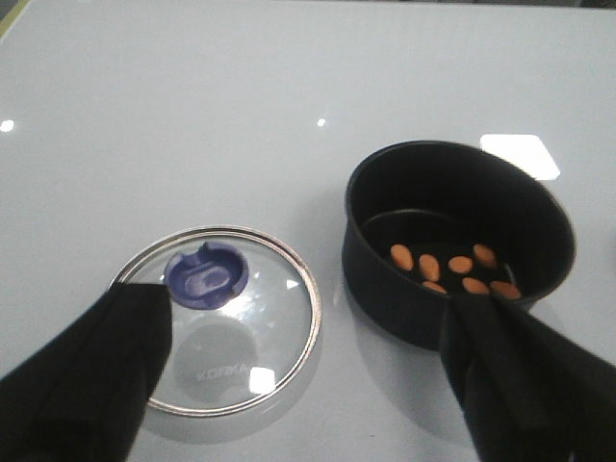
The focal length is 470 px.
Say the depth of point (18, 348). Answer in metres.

0.357

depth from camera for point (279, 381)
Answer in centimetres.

35.4

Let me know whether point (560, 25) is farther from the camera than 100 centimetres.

No.

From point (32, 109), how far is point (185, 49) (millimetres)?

216

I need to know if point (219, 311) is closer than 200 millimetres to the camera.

No.

